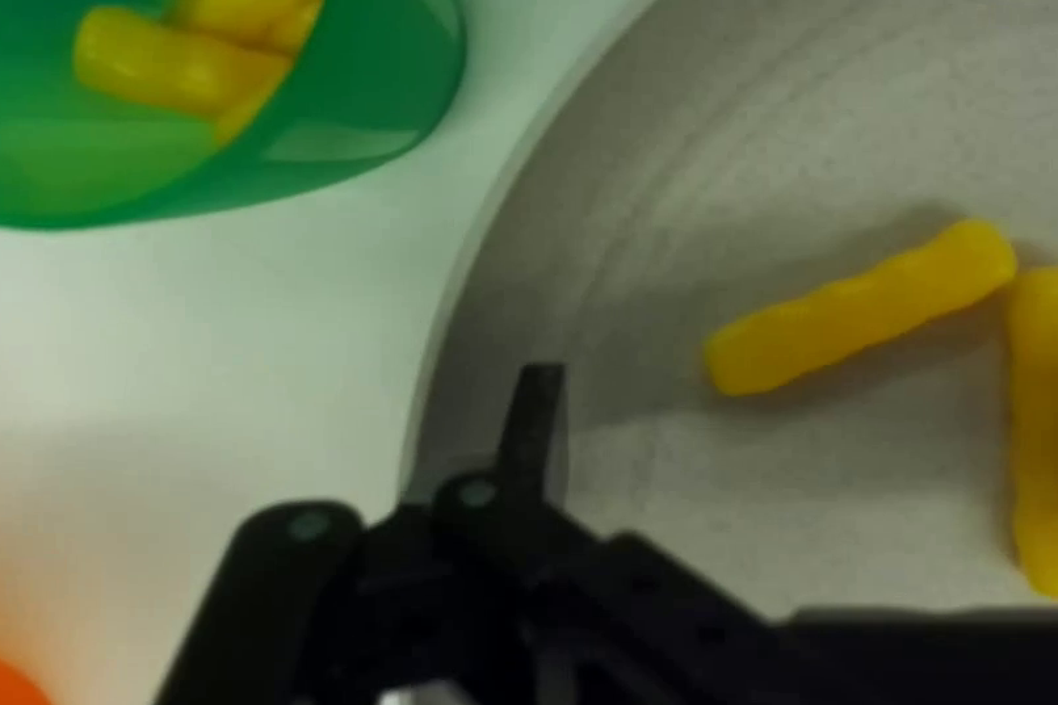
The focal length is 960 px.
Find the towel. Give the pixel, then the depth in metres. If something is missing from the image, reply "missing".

missing

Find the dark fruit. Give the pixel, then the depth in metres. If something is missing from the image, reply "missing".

missing

Give a pixel on the green cup, and its distance along the optical axis in metres. If something is missing from the image, reply "missing".

(382,46), 0.128 metres

Point to a slanted stick, then give the depth in metres. If something is missing from the image, reply "missing".

(861,310), 0.162 metres

